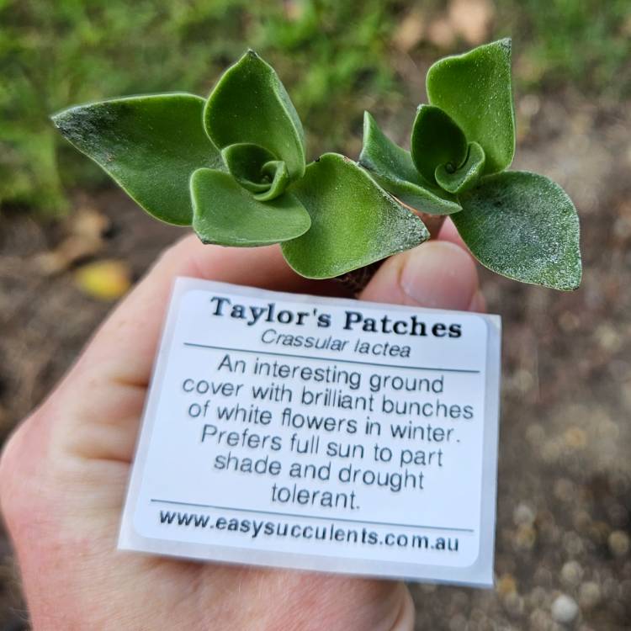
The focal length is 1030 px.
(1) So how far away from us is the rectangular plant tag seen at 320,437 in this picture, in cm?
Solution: about 18.1 centimetres
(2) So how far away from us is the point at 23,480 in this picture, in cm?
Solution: about 21.0 centimetres
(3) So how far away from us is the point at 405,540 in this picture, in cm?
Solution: about 17.8 centimetres
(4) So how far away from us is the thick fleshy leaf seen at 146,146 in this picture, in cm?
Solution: about 17.2 centimetres
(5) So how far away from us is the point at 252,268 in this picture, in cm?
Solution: about 22.4 centimetres
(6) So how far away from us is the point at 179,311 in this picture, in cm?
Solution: about 18.8 centimetres
